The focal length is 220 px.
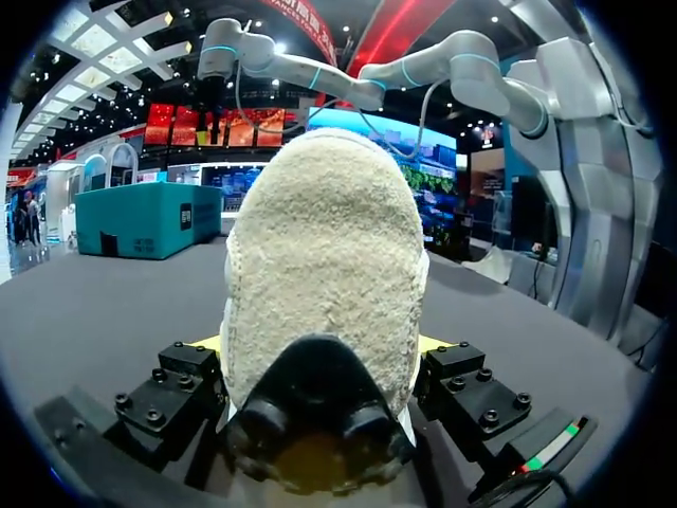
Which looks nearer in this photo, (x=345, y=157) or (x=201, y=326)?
(x=345, y=157)

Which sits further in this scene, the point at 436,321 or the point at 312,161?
the point at 436,321

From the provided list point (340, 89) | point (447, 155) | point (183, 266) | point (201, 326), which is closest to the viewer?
point (201, 326)

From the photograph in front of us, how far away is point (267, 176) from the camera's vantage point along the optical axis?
0.253 feet

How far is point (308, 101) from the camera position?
4.854m

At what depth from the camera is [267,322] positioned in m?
0.068

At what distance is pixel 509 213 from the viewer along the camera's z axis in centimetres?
175.8

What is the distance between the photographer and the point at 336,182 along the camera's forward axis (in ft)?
0.244

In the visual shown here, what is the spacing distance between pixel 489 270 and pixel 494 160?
12.333ft

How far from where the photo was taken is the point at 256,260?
72 mm

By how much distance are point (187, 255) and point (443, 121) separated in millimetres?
6286

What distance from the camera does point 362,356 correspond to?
0.066m

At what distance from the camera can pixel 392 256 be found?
0.076 meters

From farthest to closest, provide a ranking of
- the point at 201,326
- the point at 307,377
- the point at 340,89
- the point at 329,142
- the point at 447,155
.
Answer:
the point at 447,155
the point at 340,89
the point at 201,326
the point at 329,142
the point at 307,377

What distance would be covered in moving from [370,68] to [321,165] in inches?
28.64

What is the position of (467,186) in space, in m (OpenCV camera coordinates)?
(3.304, -1.602, 4.558)

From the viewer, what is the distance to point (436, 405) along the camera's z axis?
6.9cm

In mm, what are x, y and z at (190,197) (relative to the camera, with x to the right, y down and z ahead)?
(-314, -124, 420)

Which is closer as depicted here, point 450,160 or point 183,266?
point 183,266

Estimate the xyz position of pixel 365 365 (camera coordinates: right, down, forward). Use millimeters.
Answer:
(11, 37, 66)

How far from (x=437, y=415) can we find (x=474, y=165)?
5.854 meters

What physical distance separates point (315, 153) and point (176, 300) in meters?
0.223
